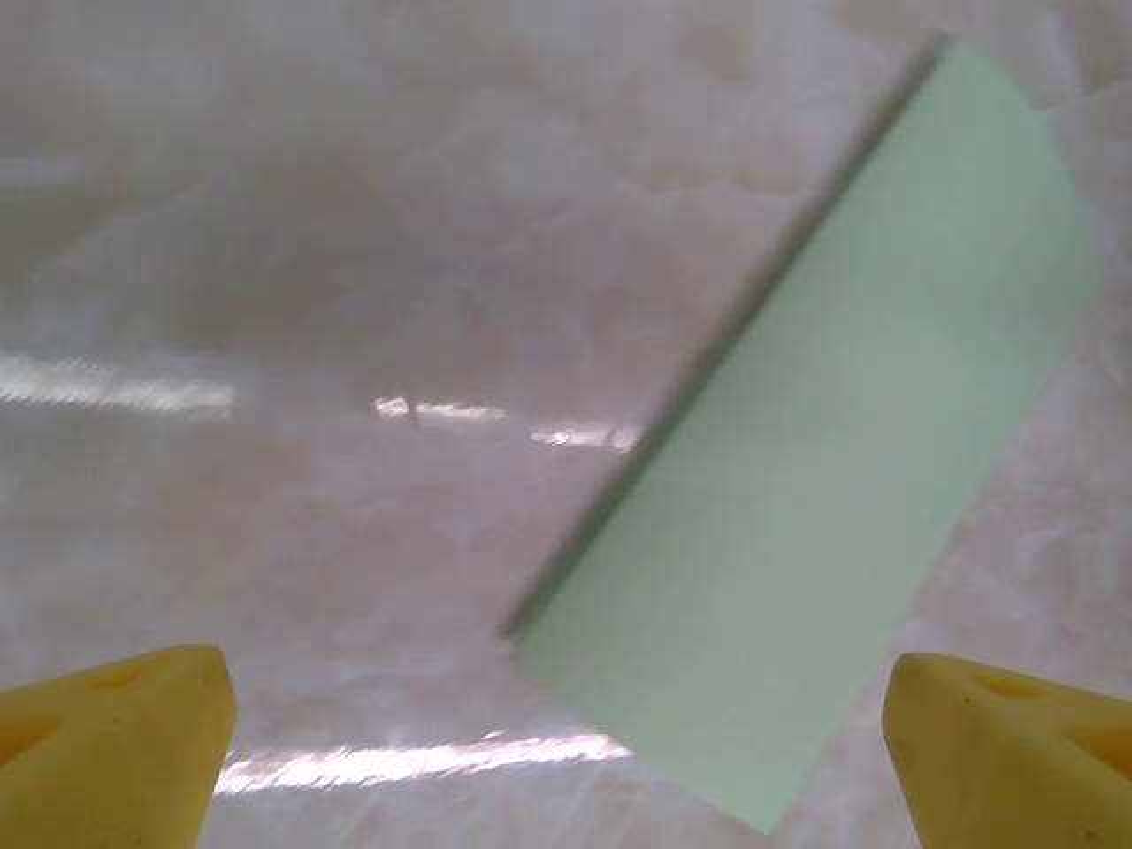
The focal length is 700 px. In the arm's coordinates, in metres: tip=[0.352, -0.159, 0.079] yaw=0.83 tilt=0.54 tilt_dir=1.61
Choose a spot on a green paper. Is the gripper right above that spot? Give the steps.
Green paper: pixel (713, 628)
Going straight down, the gripper lands at: (445, 563)
Gap right in the image ≈ 0.068 m
Gap up in the image ≈ -0.023 m
Image right, in the arm's axes = (cos(yaw), sin(yaw)) = (cos(0.83), sin(0.83)) = (0.675, 0.738)
Image up, in the arm's axes = (-sin(yaw), cos(yaw)) = (-0.738, 0.675)
Move = gap right · image right + gap up · image up = 0.068 · (0.675, 0.738) + (-0.023) · (-0.738, 0.675) = (0.063, 0.035) m
New position = tip + move = (0.352, -0.159) + (0.063, 0.035) = (0.415, -0.124) m
Distance to move = √(0.063² + 0.035²) = 0.072 m
Lined up (within 0.02 m)? 0.072 ≥ 0.02, so no
